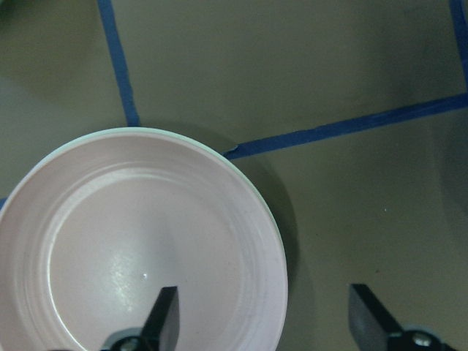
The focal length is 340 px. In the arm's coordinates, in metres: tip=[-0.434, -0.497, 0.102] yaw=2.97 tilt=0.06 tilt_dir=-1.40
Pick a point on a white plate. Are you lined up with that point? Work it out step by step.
White plate: at (129, 212)
Where the gripper would land: (254, 245)
Gap right in the image ≈ -0.098 m
Gap up in the image ≈ 0.026 m
Image right, in the arm's axes = (cos(yaw), sin(yaw)) = (cos(2.97), sin(2.97)) = (-0.985, 0.171)
Image up, in the arm's axes = (-sin(yaw), cos(yaw)) = (-0.171, -0.985)
Move = gap right × image right + gap up × image up = -0.098 × (-0.985, 0.171) + 0.026 × (-0.171, -0.985) = (0.092, -0.042) m
Goal = tip + move = (-0.434, -0.497) + (0.092, -0.042) = (-0.342, -0.539) m
Distance to move = √(0.092² + (-0.042)²) = 0.101 m
Lined up (within 0.02 m)? 0.101 ≥ 0.02, so no
